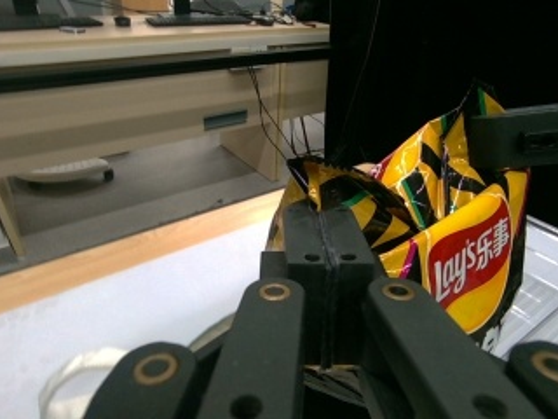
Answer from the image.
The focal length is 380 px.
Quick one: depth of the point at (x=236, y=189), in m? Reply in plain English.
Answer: In this image, the depth of the point at (x=236, y=189) is roughly 1.89 m.
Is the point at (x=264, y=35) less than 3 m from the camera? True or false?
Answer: true
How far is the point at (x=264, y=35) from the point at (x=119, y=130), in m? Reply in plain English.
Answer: The real-world distance between the point at (x=264, y=35) and the point at (x=119, y=130) is approximately 0.68 m.
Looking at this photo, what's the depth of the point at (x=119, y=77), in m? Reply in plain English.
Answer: The estimated depth of the point at (x=119, y=77) from the camera is 1.03 m.
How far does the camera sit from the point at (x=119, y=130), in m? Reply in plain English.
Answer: The point at (x=119, y=130) is at a depth of 1.42 m.
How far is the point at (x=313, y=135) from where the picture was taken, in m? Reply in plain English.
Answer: The z-distance from the camera to the point at (x=313, y=135) is 2.09 m.
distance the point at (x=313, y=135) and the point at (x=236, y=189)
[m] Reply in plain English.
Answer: The distance of the point at (x=313, y=135) from the point at (x=236, y=189) is about 0.54 m.
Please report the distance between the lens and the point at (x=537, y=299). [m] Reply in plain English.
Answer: The camera depth at the point at (x=537, y=299) is 0.46 m.
